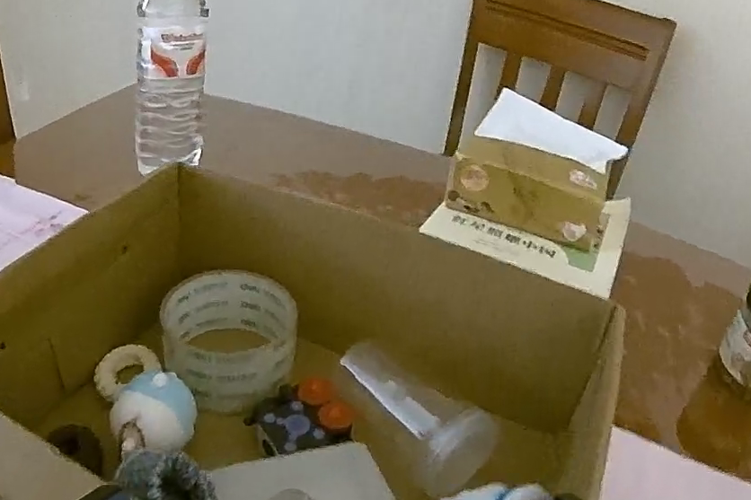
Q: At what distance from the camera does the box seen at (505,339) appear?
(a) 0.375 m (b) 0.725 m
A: a
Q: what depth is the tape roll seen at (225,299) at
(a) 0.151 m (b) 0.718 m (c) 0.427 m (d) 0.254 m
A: c
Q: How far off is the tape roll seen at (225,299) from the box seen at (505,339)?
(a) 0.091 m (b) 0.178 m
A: b
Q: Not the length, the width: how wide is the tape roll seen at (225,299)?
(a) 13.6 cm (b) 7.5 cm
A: b
